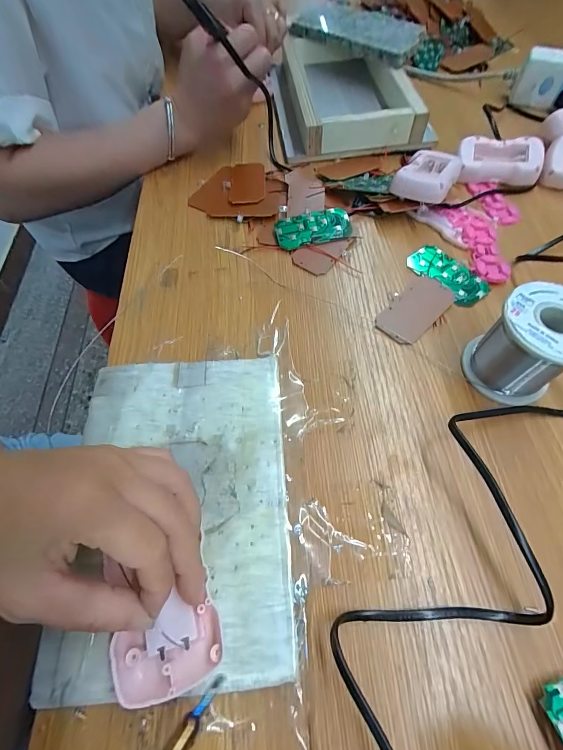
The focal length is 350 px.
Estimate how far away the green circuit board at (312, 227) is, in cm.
34.4
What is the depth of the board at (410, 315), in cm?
30.0
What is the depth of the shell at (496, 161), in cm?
37.6
